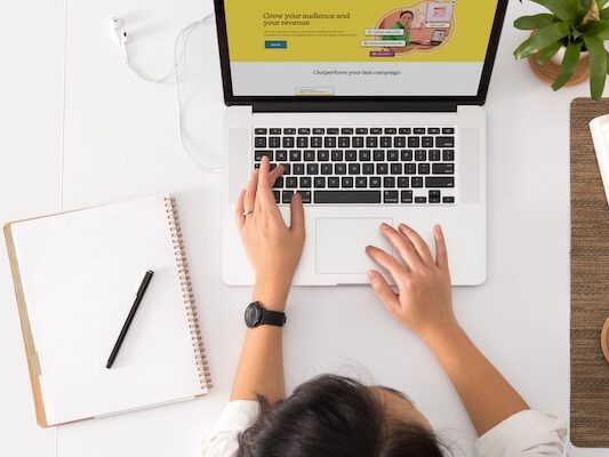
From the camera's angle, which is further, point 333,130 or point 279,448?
point 333,130

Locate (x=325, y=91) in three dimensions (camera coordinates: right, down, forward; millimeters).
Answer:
(27, -177, 994)

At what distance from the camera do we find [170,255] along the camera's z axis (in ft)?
3.29

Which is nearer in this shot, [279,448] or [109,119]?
[279,448]

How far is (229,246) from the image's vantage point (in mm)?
1004

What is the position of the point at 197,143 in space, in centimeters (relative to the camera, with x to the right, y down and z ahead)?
(-15, -12, 104)

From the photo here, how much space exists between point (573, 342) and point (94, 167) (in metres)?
0.67

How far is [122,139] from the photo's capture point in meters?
1.04

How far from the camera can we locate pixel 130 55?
106cm

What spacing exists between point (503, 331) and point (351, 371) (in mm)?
204

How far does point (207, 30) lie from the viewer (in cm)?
106

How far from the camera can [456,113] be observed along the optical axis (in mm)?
1017

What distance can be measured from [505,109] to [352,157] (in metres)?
0.22

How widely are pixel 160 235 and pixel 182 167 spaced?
10 cm

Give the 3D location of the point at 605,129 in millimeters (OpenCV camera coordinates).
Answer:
(389, -128, 1000)

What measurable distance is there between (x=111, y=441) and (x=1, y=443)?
0.15 metres

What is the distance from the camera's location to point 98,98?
1045 mm

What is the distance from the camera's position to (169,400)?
38.5 inches

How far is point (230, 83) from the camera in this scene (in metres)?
0.99

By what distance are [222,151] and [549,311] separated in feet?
1.56
